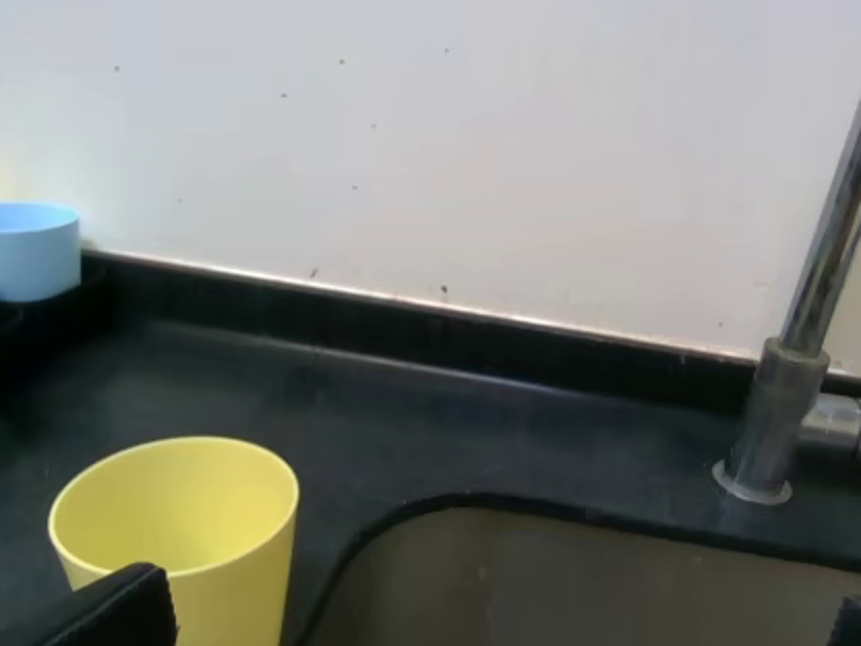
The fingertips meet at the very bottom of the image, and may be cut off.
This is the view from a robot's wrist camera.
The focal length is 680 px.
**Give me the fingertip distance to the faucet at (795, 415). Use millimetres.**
335

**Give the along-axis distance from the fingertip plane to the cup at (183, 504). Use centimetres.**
13.5

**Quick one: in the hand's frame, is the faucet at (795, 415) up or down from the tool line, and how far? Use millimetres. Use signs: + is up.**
-125

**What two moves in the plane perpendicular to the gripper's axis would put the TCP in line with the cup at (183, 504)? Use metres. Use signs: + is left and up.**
[+0.125, -0.090]

